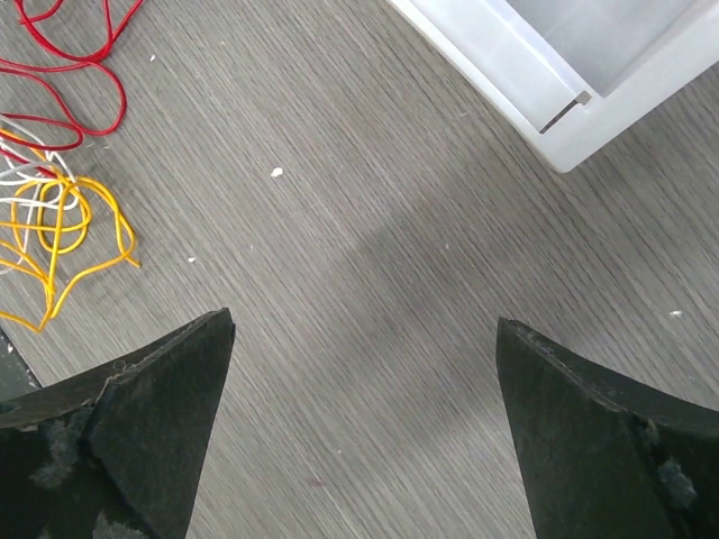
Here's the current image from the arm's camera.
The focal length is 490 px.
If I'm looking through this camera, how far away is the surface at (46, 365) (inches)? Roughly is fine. Approximately 11 in
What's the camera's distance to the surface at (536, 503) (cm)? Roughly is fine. Approximately 11 cm
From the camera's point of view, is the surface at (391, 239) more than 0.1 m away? Yes
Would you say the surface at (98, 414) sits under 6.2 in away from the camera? Yes
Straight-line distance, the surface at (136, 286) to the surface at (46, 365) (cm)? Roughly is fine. Approximately 8 cm
